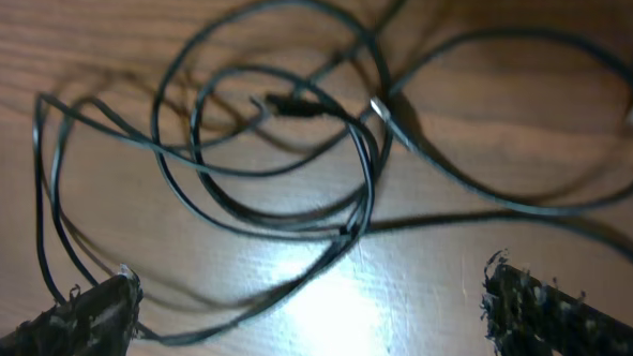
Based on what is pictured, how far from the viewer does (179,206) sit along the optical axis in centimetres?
24.1

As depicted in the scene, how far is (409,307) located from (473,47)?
15.5 centimetres

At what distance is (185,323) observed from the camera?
258 mm

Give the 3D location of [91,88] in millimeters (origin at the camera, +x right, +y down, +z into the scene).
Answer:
(-159, -63, 239)

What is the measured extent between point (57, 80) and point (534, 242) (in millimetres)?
331

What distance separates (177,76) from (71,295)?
0.679 feet

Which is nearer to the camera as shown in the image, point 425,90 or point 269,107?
point 425,90

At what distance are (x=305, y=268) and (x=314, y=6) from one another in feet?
0.524

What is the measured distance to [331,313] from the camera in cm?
23.1

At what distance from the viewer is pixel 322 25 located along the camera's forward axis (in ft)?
0.652

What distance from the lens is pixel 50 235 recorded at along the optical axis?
27.2cm

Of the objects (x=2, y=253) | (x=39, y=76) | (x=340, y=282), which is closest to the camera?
(x=340, y=282)

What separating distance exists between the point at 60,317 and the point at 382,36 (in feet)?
0.613

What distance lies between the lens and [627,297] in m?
0.191

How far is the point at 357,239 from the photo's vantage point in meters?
0.212

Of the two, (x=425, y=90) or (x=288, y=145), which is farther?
(x=288, y=145)

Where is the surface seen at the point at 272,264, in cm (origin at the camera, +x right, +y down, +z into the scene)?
(-3.0, 5.8, 23.4)

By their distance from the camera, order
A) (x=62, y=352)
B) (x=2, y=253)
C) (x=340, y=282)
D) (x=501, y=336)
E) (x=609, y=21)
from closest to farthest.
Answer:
1. (x=62, y=352)
2. (x=501, y=336)
3. (x=609, y=21)
4. (x=340, y=282)
5. (x=2, y=253)

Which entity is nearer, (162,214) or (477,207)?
(477,207)

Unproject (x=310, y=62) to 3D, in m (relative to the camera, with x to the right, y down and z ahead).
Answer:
(-0.004, -0.068, 0.204)

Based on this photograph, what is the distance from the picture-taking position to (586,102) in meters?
0.179

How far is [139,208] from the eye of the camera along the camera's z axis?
24.8cm

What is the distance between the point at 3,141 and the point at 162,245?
15.8cm
